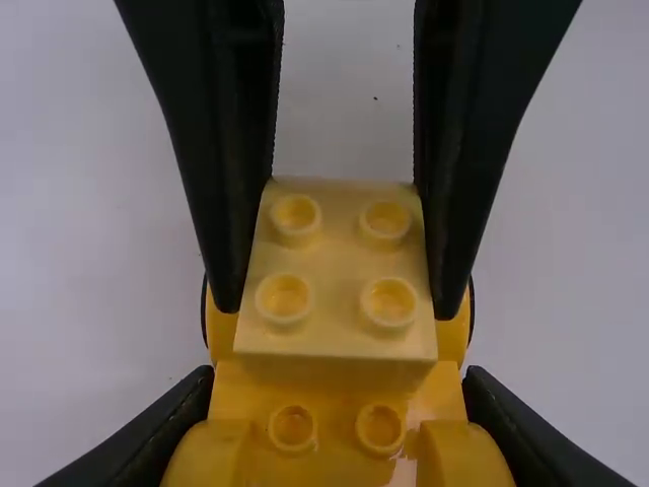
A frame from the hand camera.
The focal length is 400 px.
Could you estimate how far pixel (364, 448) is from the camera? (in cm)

7 centimetres

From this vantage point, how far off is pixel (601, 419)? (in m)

0.10 metres

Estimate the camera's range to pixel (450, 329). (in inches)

3 inches

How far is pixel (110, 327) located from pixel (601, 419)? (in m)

0.13 metres

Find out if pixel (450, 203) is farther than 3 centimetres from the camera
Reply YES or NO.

YES

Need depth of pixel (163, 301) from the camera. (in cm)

11 centimetres

